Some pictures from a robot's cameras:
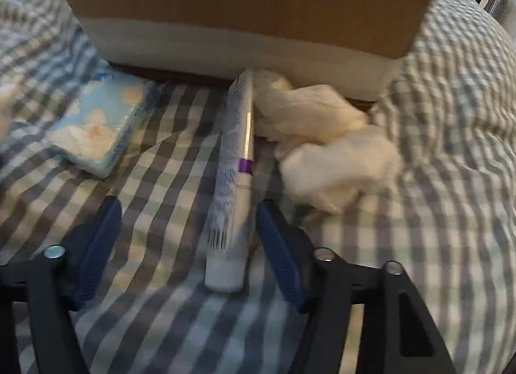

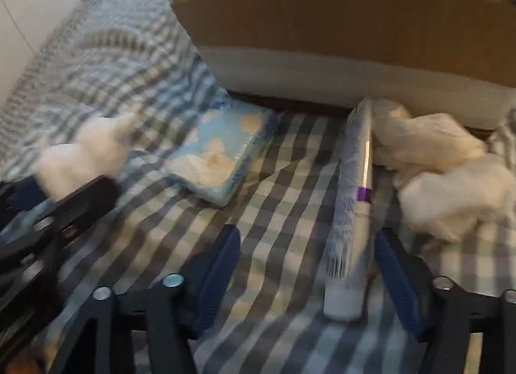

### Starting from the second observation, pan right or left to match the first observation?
right

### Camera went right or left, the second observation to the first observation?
right

